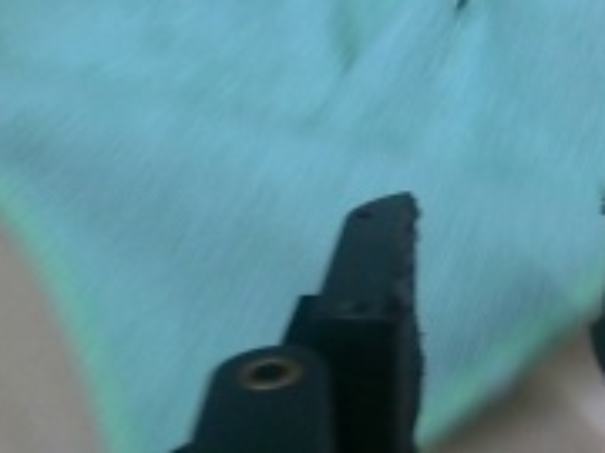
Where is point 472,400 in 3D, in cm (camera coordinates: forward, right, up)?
(15.6, 3.7, -3.8)

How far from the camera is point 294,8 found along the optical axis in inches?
8.59

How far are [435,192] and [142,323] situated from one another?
3.14 inches

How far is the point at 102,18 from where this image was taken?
0.813 ft

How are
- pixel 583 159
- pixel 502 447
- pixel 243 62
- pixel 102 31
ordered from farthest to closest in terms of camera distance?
1. pixel 102 31
2. pixel 243 62
3. pixel 583 159
4. pixel 502 447

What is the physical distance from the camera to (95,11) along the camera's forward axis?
25.0 centimetres

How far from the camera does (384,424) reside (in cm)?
7.7

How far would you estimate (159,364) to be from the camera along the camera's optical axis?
7.35 inches

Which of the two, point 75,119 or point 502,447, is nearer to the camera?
point 502,447

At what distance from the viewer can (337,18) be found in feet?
0.713

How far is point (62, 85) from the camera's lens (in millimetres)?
239

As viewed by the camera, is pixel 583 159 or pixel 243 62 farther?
pixel 243 62

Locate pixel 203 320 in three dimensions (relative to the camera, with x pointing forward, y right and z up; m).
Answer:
(0.188, -0.023, -0.023)

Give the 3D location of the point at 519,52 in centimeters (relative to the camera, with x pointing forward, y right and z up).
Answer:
(19.2, 5.9, 4.8)

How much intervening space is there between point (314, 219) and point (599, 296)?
0.073 metres

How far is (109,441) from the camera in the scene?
0.598 feet

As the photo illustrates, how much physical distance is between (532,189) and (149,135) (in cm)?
10.8

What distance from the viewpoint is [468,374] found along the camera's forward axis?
6.23 inches

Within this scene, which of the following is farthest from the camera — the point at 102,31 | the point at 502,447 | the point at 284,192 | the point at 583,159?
the point at 102,31

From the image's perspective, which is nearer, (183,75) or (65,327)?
(65,327)

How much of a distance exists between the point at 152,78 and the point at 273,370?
0.557 ft

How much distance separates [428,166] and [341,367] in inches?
4.59

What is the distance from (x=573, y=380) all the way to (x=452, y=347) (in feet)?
0.091
